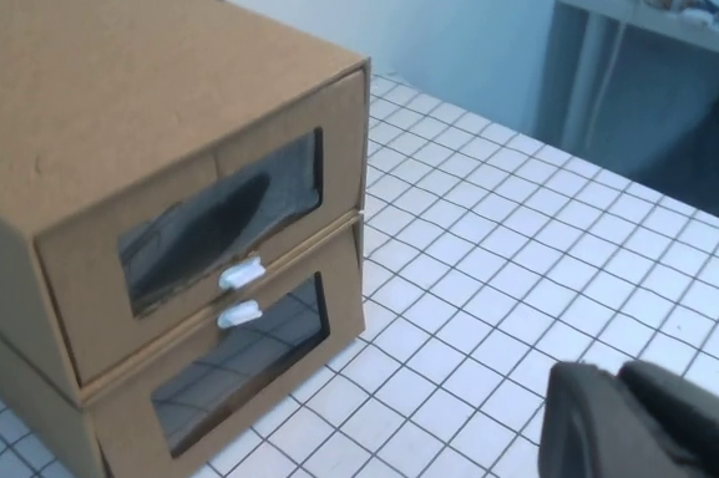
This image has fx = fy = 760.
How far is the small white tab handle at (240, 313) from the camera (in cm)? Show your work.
Physical span: about 3.3 cm
Opposite edges: (216, 322), (259, 307)
Apparent span = sqrt((259 - 216)^2 + (322 - 307)^2) = 46 px
Distance from the camera = focal length * physical span / apparent span = 760 * 3.3 / 46 = 54.5 cm
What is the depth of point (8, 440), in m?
0.64
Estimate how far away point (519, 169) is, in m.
0.90
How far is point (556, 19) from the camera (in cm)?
133.3
